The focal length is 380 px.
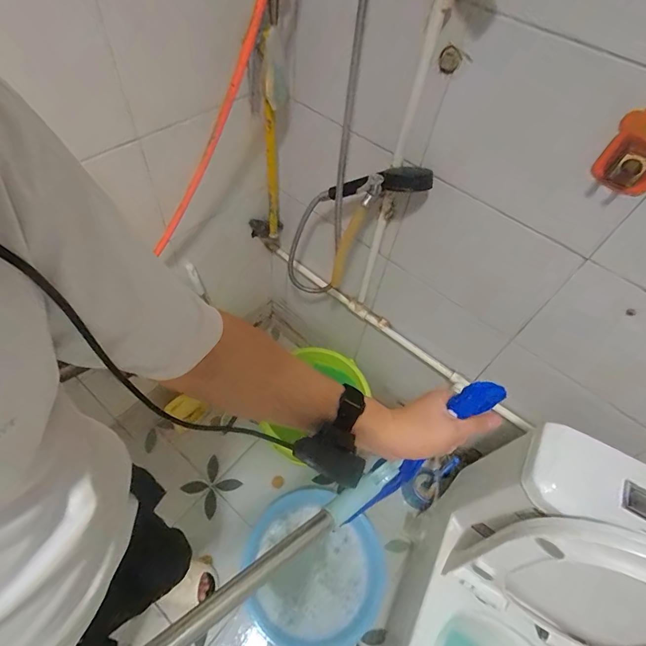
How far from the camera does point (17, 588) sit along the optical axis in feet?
0.844

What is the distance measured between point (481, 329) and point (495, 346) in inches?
1.94

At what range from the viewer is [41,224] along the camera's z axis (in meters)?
0.196

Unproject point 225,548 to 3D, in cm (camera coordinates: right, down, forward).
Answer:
(-29.1, 67.7, 115.2)

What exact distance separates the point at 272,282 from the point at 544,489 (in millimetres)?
908

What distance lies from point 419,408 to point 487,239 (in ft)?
1.481

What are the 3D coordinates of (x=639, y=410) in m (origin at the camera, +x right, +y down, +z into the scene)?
(0.577, 0.159, 0.699)

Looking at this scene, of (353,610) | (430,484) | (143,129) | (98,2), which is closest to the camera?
(98,2)

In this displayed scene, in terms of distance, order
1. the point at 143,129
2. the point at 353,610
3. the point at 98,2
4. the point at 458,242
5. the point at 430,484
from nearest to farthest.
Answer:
1. the point at 98,2
2. the point at 143,129
3. the point at 458,242
4. the point at 353,610
5. the point at 430,484

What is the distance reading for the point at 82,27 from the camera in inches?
21.94

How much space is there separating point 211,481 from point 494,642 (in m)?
0.865

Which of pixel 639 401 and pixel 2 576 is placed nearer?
pixel 2 576

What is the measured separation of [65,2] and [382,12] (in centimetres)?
60.9

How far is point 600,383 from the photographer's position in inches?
28.55

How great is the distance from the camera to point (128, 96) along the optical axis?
638 millimetres

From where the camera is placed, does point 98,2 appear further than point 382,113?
No

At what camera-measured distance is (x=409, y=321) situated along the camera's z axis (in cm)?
101.4

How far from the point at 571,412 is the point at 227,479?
1.005 meters

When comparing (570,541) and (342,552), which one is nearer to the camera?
(570,541)

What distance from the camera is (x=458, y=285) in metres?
0.839

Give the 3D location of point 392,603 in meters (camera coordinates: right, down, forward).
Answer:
(0.199, 0.805, 1.101)

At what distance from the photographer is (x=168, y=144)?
695mm

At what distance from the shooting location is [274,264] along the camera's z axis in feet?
4.025
